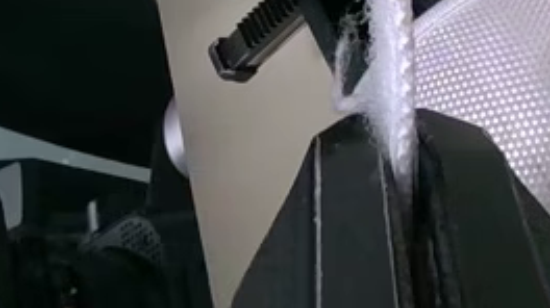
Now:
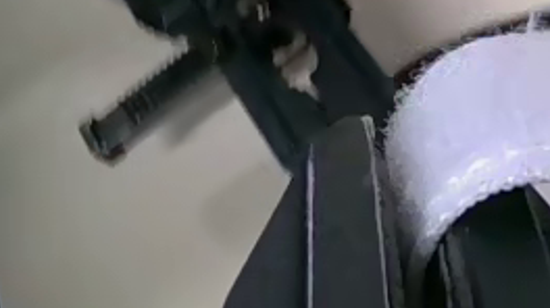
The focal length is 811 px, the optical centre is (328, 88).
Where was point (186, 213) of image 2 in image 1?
hidden
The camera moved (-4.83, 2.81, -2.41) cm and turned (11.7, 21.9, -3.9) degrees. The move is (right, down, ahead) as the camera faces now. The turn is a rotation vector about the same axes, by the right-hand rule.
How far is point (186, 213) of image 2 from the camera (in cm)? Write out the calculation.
Match in image 1: hidden, so can't triangulate
Depth by eye ~ 25.6 cm
